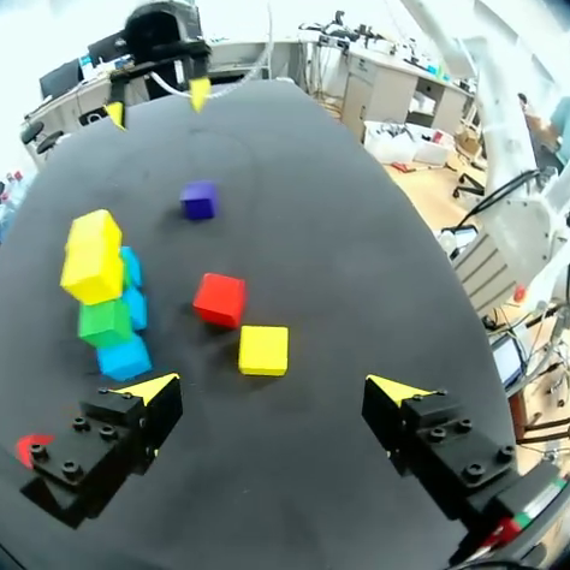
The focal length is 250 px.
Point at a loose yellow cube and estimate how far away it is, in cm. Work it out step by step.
Position in the image: (262, 349)
Edge pixels: (238, 350), (287, 352)
Size in the image = √((287 − 238)² + (352 − 350)²) = 49 px
Real size ≈ 3.3 cm
Depth = focal length × real size / size in the image = 250 × 3.3 / 49 = 16.8 cm
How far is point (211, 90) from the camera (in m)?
0.492
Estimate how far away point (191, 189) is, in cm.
24.5
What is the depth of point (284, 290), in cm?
22.3
